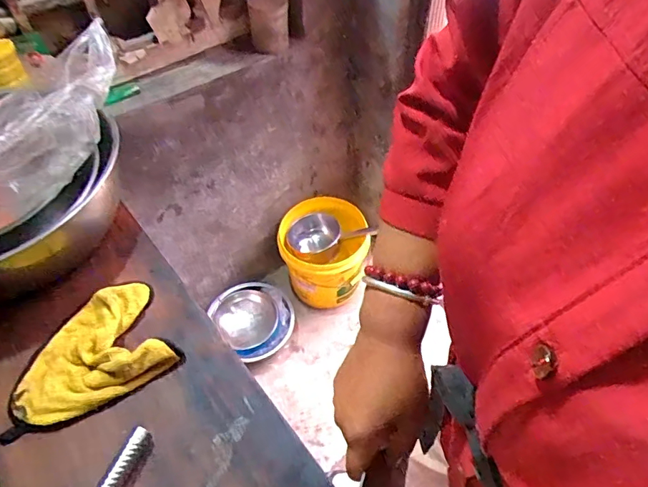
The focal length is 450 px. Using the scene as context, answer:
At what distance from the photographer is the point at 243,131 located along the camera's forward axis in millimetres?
1091

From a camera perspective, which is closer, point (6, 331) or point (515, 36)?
point (515, 36)

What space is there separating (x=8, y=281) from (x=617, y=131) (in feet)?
2.035

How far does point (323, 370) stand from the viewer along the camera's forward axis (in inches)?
52.78

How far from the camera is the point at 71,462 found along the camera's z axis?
0.473 meters

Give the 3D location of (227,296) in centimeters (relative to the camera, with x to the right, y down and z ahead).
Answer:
(-29.5, 16.0, 137.5)

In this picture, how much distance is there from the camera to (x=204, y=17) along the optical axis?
36.64 inches

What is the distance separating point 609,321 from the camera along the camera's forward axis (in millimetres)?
146

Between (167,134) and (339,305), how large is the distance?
2.505 ft

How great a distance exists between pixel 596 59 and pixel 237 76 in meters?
0.922

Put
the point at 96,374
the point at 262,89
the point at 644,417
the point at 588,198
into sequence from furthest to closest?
the point at 262,89, the point at 96,374, the point at 588,198, the point at 644,417

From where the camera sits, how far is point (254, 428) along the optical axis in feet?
1.618

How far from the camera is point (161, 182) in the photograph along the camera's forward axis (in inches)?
40.52

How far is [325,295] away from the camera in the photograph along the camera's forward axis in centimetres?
140.2

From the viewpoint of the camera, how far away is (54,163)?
1.792 ft

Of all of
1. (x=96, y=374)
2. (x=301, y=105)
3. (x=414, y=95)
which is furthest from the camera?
(x=301, y=105)

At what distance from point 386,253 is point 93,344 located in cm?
36.7

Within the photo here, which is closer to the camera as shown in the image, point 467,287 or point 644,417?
point 644,417

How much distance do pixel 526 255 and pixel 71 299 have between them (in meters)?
0.594

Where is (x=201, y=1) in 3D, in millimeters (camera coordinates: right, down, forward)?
(-250, -492, 921)

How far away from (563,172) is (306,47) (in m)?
0.984

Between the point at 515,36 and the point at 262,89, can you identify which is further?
the point at 262,89

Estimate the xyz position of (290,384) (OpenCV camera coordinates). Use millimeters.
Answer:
(-96, 407, 1310)
